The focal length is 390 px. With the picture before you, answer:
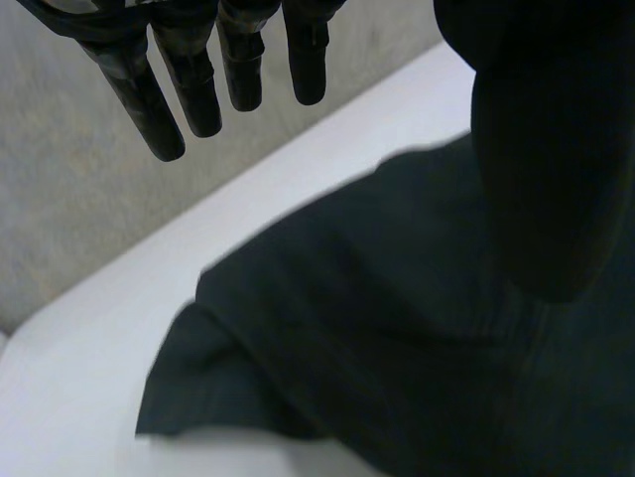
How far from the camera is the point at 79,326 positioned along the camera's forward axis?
1.661ft

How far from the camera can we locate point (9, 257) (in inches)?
22.58

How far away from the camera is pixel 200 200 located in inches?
25.97

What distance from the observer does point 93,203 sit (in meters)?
0.59

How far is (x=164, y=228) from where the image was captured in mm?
642

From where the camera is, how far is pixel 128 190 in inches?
23.97

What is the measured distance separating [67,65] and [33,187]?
0.18 meters

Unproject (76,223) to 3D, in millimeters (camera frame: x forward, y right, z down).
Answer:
(595, -372, -29)

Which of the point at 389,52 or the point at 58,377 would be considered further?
the point at 389,52

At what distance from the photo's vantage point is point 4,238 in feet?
1.85

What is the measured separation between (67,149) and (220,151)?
21.9cm

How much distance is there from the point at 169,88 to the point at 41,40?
160 mm

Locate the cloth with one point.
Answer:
(398,328)

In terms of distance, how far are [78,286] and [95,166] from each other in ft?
0.64

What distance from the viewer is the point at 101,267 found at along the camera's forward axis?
24.83 inches

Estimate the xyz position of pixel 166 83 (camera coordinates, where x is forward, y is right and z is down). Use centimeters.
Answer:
(57.4, -22.6, -23.4)
